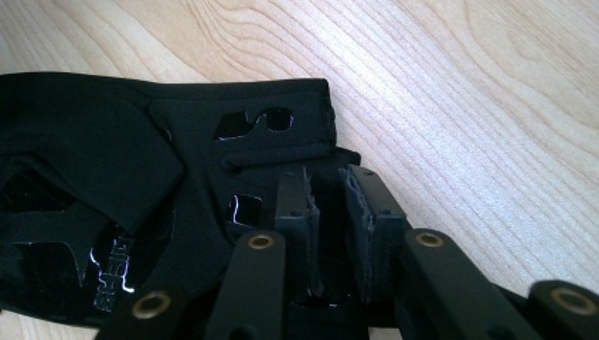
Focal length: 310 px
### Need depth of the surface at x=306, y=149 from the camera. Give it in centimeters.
~10.1 cm

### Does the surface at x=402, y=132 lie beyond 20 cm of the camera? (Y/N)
N

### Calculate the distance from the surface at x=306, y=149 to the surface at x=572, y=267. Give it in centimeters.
~9.6 cm

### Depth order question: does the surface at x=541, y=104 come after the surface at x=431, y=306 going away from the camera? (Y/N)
Y

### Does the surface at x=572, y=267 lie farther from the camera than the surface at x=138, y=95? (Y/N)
N

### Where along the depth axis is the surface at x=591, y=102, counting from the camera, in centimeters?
~11.1 cm

